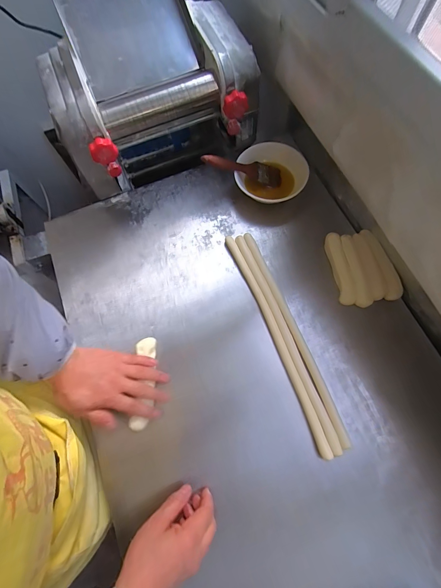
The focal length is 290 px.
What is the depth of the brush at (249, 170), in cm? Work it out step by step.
Edge pixels: (201, 157), (281, 179)
Actual span parallel to the image plane ≈ 17.4 cm
Span in pixels = √((281 − 201)² + (179 − 157)²) = 83 px
Distance from the camera = focal length × actual span ÷ span in pixels = 290 × 17.4 ÷ 83 = 60.8 cm
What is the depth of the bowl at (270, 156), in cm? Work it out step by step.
Edge pixels: (234, 173), (309, 173)
Actual span parallel to the image plane ≈ 16.3 cm
Span in pixels = 309 − 234 = 75 px
Distance from the camera = focal length × actual span ÷ span in pixels = 290 × 16.3 ÷ 75 = 63.0 cm
